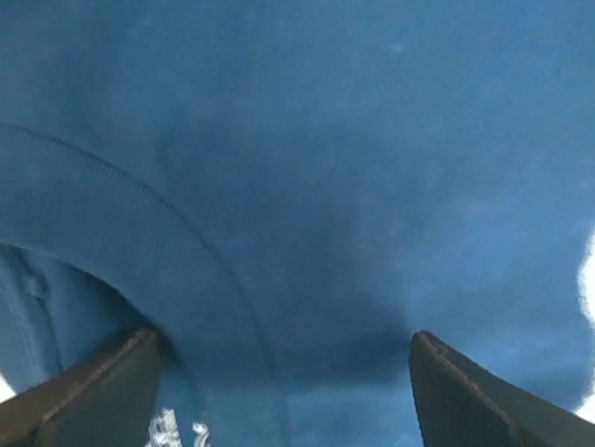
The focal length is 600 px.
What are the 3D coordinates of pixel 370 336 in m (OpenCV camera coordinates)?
(0.018, 0.028, 0.150)

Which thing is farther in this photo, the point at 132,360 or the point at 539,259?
the point at 539,259

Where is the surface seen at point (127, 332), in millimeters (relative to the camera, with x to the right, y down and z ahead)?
(-40, 26, 139)

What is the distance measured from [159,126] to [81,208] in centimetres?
2.5

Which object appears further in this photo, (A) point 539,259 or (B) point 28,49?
(A) point 539,259

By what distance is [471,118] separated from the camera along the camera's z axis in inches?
5.24

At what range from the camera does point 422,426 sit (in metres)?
0.13

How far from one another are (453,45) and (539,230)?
0.05 metres

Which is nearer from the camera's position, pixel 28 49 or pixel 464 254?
pixel 28 49

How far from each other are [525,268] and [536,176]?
2.4 centimetres

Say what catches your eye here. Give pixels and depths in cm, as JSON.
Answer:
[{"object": "navy t-shirt", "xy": [314, 95], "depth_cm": 12.6}]

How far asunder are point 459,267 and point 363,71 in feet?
0.17

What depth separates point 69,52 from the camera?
11.8 centimetres

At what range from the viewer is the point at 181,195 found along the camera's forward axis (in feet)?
0.43

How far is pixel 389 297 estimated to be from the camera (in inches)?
5.75

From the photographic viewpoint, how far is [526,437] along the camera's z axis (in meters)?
0.08

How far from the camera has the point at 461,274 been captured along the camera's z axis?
5.80 inches

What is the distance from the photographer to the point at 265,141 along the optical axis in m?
0.13
